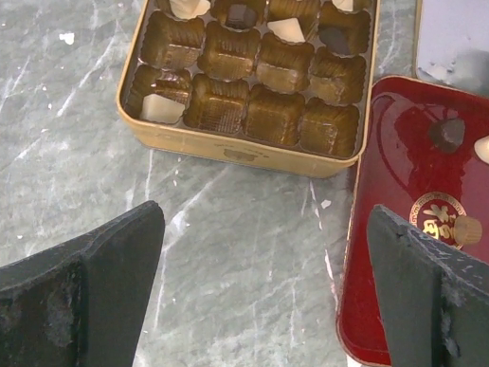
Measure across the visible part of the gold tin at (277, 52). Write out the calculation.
Real size ≈ 18.1 cm
Opposite edges: (137, 28), (372, 69)
Size in the image = √((372 − 137)² + (69 − 28)²) = 239 px
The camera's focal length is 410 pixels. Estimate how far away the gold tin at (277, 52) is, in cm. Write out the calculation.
Distance = focal length × real size ÷ size in the image = 410 × 18.1 ÷ 239 = 31.1 cm
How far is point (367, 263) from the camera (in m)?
0.336
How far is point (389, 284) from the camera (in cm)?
11.7
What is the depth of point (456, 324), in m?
0.074
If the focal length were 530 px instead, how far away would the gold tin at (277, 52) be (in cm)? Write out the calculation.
Distance = focal length × real size ÷ size in the image = 530 × 18.1 ÷ 239 = 40.1 cm
